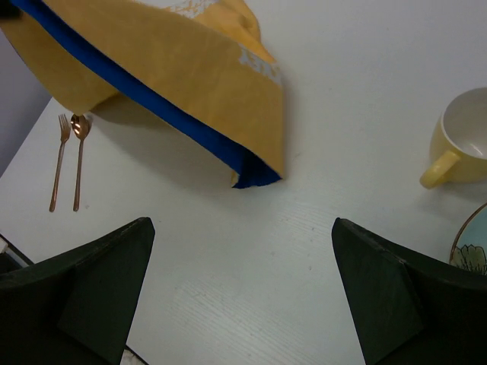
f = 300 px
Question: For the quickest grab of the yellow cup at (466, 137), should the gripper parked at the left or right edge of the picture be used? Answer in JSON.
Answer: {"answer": "right"}

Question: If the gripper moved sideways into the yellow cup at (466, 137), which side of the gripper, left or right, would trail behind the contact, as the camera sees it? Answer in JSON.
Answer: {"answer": "left"}

